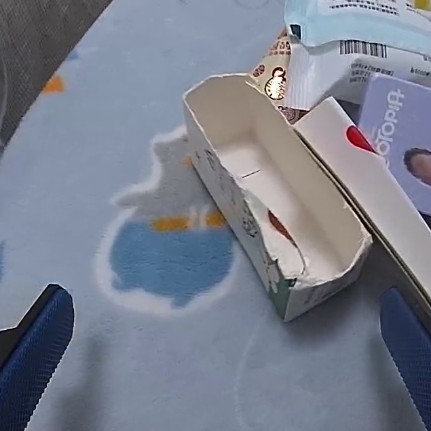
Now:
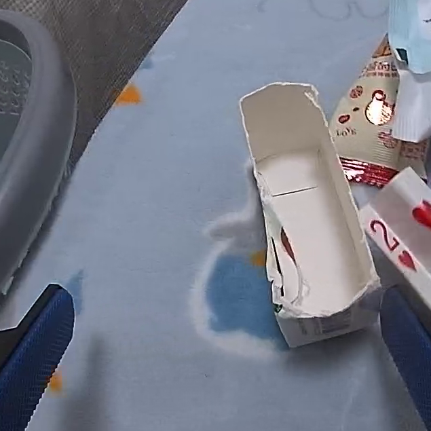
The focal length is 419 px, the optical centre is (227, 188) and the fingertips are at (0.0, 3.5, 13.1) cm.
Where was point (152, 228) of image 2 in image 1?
[67, 201]
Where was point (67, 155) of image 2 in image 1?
out of view
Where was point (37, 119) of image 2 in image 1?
out of view
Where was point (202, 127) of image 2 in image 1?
[118, 110]
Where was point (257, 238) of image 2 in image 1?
[162, 205]
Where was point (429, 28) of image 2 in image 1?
[326, 4]
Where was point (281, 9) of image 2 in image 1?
[203, 1]
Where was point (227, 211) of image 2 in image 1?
[133, 182]
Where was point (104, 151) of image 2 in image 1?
[28, 136]
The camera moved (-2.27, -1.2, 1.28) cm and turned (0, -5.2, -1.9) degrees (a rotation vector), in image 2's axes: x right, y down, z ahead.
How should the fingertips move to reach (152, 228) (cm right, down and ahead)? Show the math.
In image 1: (67, 201)
Lens distortion: too large to triangulate
Estimated depth ≈ 15.6 cm
Right of the camera = (x − centre x) × depth / focal length = (152 − 227) × 15.6 / 419 = -2.8 cm
Down from the camera = (y − centre y) × depth / focal length = (228 − 188) × 15.6 / 419 = 1.5 cm
Offset = (right, down, depth) − fingertips = (-2.8, 1.5, 15.6) − (0.0, 3.5, 13.1) = (-2.8, -2.0, 2.5) cm
Between the fingers? no
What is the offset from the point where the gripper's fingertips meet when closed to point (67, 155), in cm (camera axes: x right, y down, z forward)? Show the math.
In image 1: out of view, so can't triangulate
Estimated depth ≈ 17.1 cm
Right of the camera ≈ -6.9 cm
Down from the camera ≈ -1.4 cm
Offset = (right, down, depth) − fingertips = (-6.9, -1.4, 17.1) − (0.0, 3.5, 13.1) = (-6.9, -4.9, 4.0) cm
Between the fingers? no
